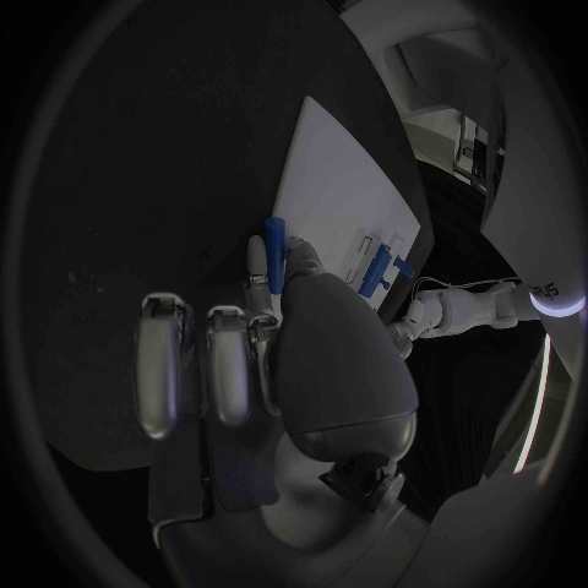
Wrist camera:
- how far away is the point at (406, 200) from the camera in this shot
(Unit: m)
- 0.219 m
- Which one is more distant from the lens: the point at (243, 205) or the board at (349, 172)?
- the board at (349, 172)
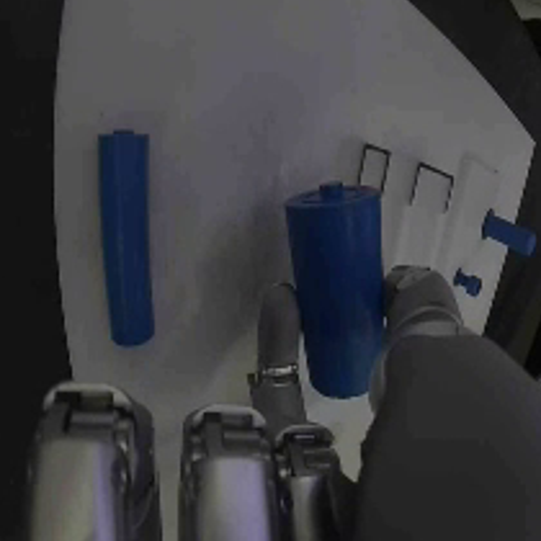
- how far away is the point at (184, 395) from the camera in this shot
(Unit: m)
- 0.136 m
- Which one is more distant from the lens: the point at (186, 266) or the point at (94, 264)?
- the point at (186, 266)
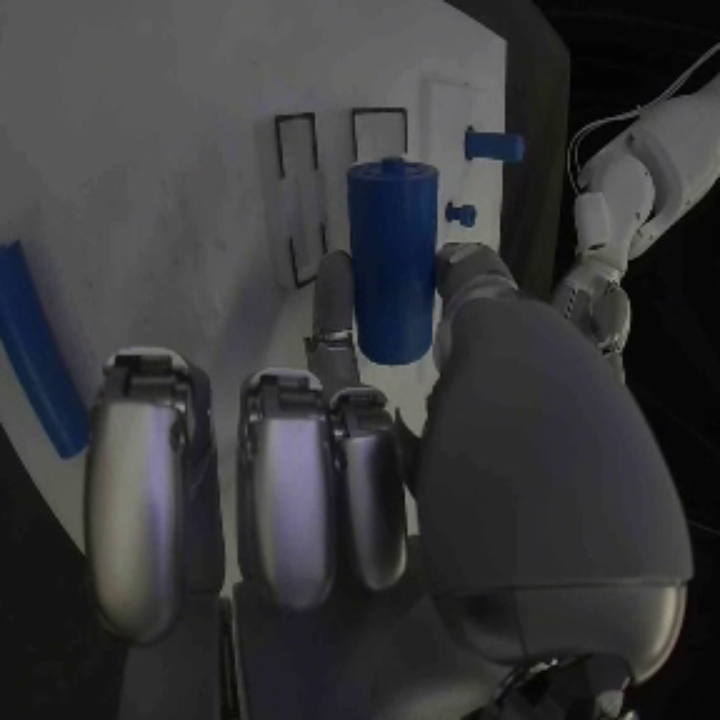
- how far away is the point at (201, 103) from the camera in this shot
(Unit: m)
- 0.099 m
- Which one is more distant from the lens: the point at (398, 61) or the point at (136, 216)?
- the point at (398, 61)
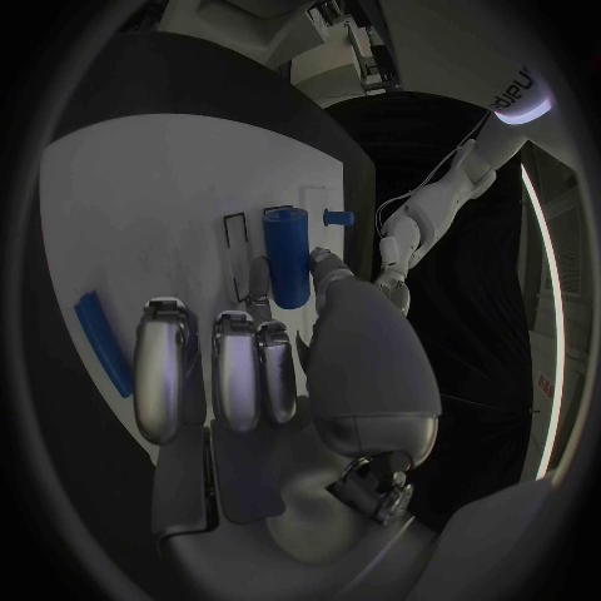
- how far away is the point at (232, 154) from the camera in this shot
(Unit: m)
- 0.114 m
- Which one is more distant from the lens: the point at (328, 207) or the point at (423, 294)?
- the point at (423, 294)
